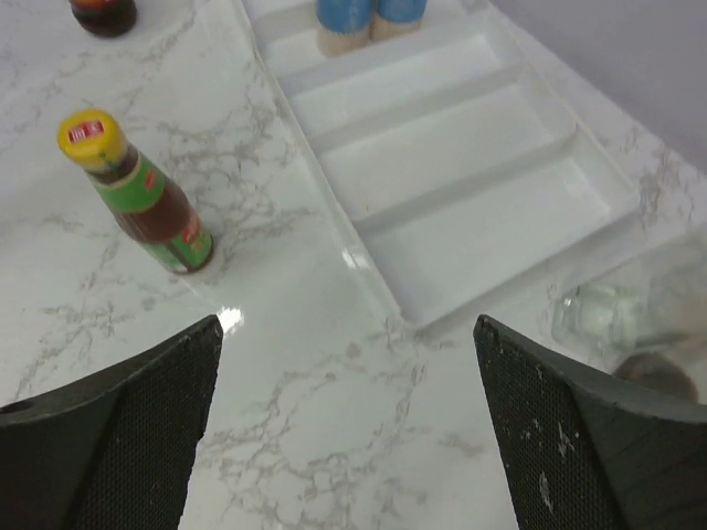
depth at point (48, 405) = 7.7 cm.
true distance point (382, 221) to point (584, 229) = 21.1 cm.
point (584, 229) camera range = 44.1 cm.
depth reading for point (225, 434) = 36.6 cm.
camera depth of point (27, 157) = 43.9 cm.
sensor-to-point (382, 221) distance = 41.9 cm.
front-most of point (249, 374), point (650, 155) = Point (249, 374).
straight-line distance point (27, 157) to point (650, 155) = 67.0 cm.
